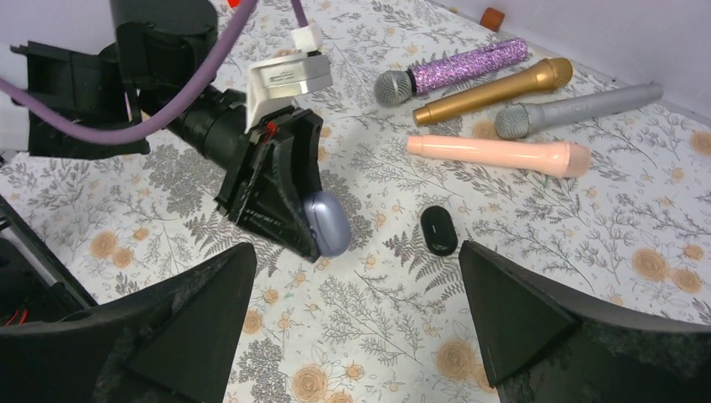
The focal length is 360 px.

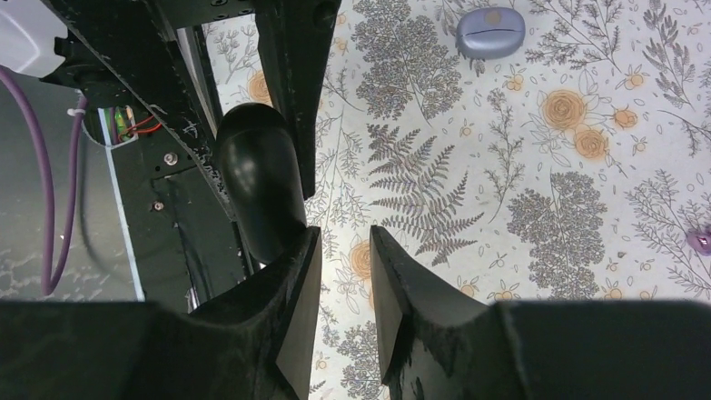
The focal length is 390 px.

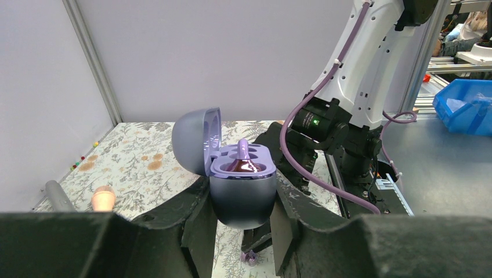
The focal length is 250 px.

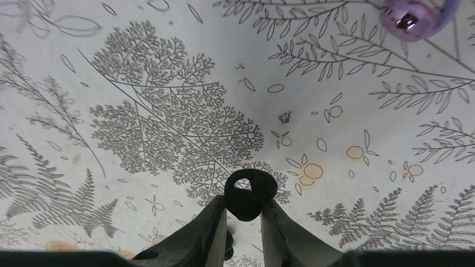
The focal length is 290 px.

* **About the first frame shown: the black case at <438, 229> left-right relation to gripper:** right
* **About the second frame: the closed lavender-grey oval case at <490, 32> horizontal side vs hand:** right
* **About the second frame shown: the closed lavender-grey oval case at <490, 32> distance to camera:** 37.0 centimeters
